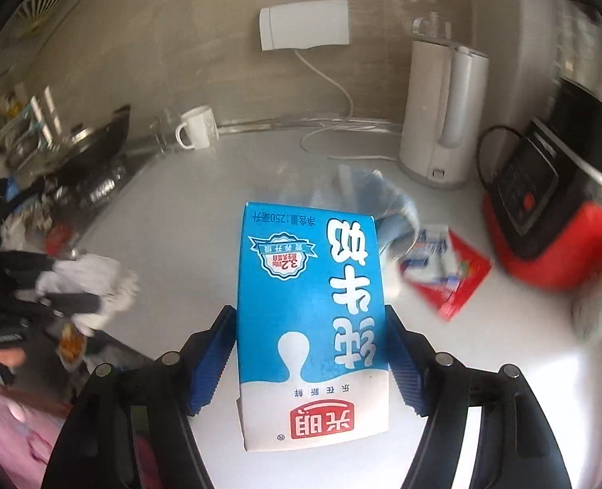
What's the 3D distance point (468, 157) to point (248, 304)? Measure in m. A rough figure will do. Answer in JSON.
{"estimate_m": 0.43}
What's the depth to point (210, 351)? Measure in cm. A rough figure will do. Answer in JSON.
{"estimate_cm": 8}
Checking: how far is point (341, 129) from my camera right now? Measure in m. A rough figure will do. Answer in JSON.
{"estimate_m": 0.57}
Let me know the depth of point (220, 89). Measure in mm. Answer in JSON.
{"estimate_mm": 550}
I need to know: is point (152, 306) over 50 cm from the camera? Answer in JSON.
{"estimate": false}
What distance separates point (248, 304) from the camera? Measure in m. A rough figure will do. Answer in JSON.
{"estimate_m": 0.09}
